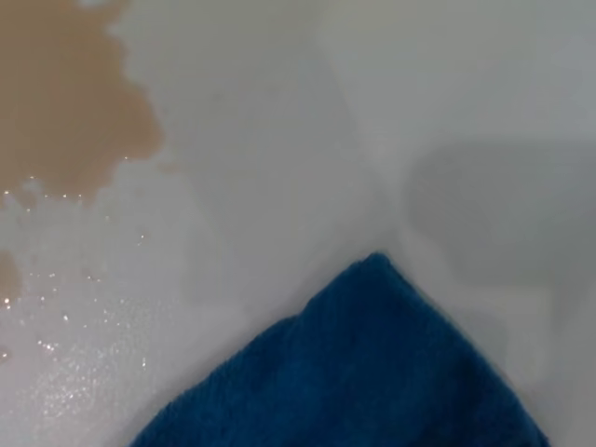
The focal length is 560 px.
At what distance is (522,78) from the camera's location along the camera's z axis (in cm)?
24.2

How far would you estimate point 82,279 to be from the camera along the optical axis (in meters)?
0.197

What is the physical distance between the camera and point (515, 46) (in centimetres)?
24.2

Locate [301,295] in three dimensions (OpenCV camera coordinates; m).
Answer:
(-0.001, 0.027, 0.213)

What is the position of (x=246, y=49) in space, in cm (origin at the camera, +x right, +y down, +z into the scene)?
(-2.1, -6.4, 20.7)

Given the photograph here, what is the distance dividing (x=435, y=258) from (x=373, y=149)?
0.050 meters

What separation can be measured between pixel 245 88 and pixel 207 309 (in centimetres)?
8.1

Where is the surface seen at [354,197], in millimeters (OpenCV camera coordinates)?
(19, -10, 217)

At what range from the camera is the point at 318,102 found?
21.2 centimetres

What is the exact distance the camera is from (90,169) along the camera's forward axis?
0.197 metres

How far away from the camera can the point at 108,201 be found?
0.649 feet

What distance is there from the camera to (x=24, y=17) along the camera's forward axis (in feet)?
0.633

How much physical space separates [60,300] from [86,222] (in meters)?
0.028

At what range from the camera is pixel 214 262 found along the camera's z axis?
0.203 meters

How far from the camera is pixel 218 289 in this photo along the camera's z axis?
0.204 meters

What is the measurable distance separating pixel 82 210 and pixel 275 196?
2.65 inches

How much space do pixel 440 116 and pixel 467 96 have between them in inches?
0.65

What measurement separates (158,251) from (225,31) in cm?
8.4
